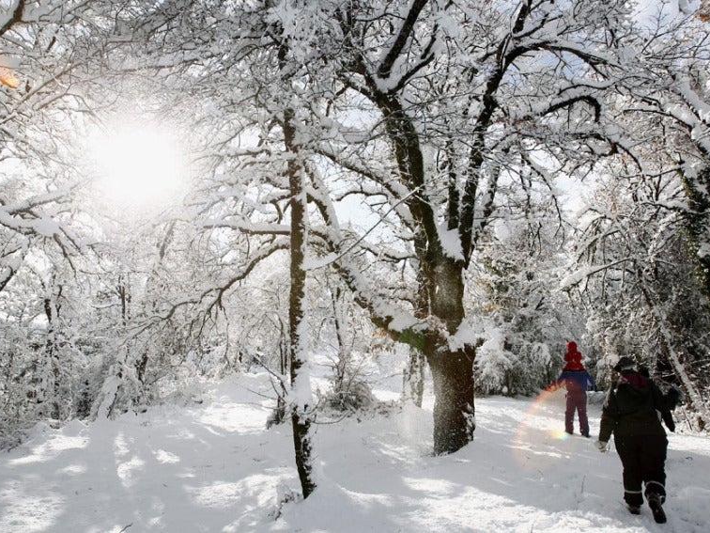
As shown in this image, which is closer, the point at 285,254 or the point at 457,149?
the point at 457,149

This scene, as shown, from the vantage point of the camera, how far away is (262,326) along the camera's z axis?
35.5ft

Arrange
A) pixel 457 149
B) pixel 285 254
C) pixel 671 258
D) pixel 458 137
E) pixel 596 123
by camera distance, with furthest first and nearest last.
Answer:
pixel 671 258
pixel 285 254
pixel 596 123
pixel 457 149
pixel 458 137

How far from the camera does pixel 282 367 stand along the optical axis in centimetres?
1427

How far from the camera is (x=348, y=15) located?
4424 millimetres

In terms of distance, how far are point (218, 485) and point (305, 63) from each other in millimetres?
6388

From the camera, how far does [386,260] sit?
7.95 meters

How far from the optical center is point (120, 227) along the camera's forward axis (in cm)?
752

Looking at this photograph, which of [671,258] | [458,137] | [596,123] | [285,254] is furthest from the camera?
[671,258]

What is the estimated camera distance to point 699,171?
9.82 metres

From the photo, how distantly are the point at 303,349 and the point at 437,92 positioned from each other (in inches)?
157

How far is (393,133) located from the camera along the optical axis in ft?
16.2

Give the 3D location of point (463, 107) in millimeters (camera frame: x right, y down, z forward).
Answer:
(1516, -2263, 6226)

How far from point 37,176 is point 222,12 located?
668cm

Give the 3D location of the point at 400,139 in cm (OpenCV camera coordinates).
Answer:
(62, -181, 615)

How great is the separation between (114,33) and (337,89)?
11.7ft

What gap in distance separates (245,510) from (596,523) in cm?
389

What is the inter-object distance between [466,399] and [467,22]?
17.5ft

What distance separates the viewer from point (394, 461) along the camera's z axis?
7.25 m

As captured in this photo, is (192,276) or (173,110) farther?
(192,276)

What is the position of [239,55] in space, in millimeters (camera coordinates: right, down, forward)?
(-1230, -2230, 4396)

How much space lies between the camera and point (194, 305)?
7.13m
